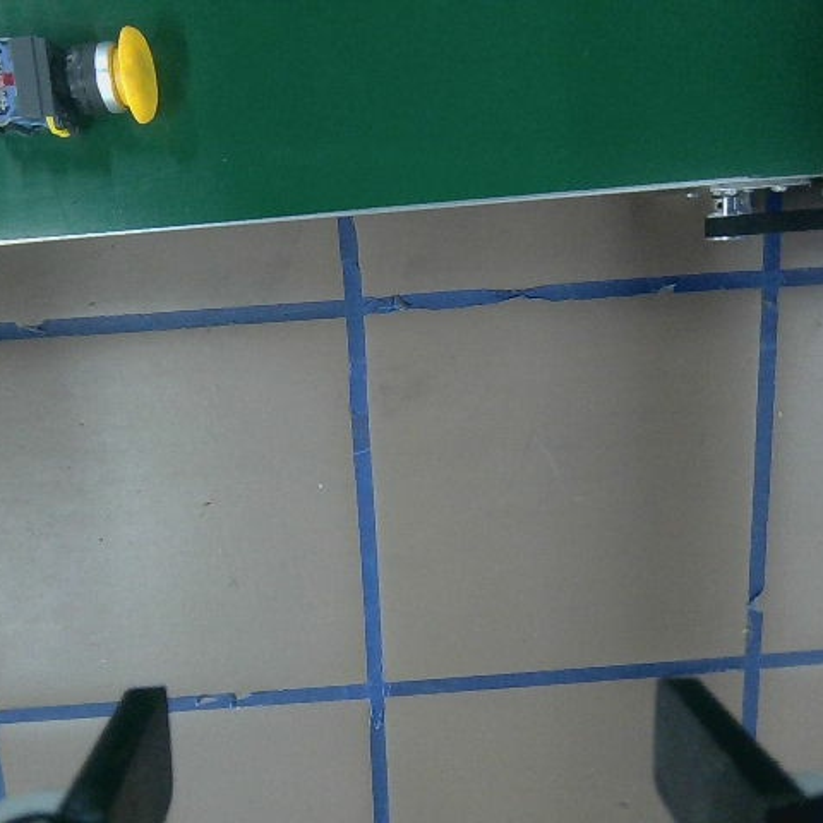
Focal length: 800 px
In the gripper's frame, what's the up/down move from the current aim to the yellow cap?
Answer:
up: 0.187 m
What lateral correction lines the TCP up with the yellow cap?
Answer:
left: 0.105 m
how much further does the gripper need to advance to be level with the yellow cap
Answer:
0.203 m
